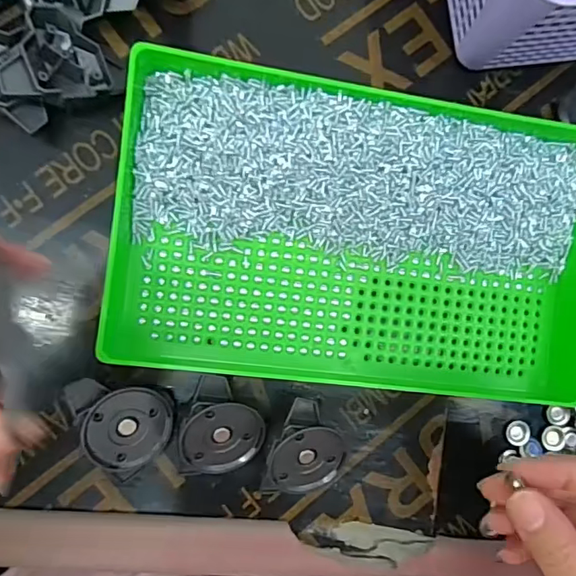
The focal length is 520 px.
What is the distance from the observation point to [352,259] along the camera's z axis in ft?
0.913

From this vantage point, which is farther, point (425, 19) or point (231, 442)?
point (425, 19)

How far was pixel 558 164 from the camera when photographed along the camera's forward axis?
0.274 meters

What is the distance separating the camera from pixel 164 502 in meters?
0.276

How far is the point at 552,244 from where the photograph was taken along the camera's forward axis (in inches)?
11.09

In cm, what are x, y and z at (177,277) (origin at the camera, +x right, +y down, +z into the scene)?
(-5.7, -0.5, 27.3)

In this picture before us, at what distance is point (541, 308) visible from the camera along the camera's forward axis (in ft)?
0.947

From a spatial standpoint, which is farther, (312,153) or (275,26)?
(275,26)

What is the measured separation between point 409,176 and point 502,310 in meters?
0.095

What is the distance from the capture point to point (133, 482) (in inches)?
10.70

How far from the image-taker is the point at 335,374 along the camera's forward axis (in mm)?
277

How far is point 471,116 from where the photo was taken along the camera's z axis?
10.80 inches

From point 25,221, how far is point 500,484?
0.269 meters

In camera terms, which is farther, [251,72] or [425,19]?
[425,19]

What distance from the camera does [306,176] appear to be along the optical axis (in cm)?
26.1

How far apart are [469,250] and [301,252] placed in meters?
0.093

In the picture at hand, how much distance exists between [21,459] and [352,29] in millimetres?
292

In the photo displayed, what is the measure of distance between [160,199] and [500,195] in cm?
17.5

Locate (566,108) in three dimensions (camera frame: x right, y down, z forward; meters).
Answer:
(0.165, -0.106, 0.305)

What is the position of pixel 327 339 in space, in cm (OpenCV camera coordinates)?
(2.1, 2.8, 27.6)

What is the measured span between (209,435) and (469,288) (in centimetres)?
16.2
